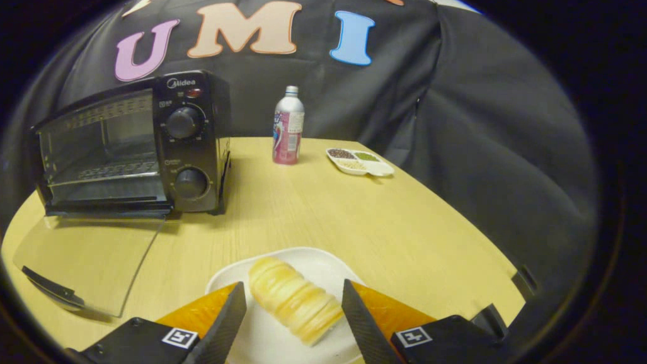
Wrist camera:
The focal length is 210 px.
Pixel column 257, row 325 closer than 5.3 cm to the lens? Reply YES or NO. NO
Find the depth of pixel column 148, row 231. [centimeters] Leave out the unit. 18.8
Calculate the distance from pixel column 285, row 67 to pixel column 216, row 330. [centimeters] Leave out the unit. 72.8
